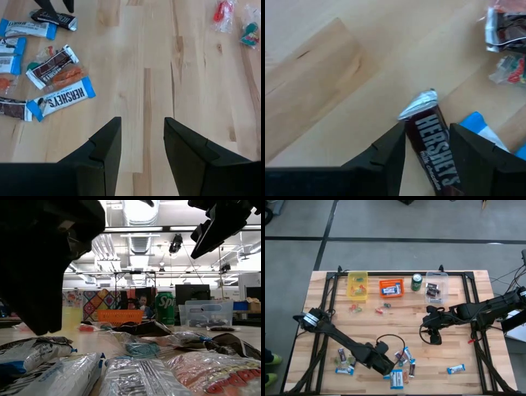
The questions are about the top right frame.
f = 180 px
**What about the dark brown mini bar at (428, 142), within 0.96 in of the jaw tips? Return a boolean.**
True

